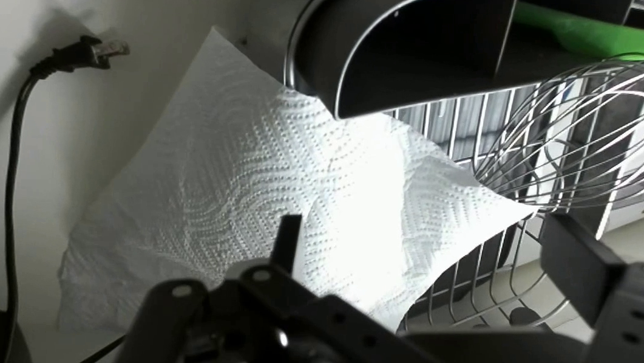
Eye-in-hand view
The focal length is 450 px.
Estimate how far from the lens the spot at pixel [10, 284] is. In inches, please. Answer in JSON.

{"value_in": 12.6}

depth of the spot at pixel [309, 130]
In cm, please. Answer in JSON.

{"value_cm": 23.4}

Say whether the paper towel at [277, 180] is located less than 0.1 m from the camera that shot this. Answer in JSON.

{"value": false}

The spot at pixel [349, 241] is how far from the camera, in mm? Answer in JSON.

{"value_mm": 282}

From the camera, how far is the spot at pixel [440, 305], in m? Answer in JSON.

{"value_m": 0.504}

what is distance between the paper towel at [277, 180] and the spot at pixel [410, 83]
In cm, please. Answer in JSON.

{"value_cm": 9.0}

